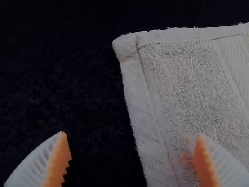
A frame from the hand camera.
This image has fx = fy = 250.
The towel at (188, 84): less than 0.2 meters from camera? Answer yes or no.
Yes.
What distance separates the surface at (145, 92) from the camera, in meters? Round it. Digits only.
0.13
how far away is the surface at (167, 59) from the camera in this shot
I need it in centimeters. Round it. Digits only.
13
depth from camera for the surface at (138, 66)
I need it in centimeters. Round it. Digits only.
13
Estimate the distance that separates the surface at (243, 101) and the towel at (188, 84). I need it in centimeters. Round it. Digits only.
3
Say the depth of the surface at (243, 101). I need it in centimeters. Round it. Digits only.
13
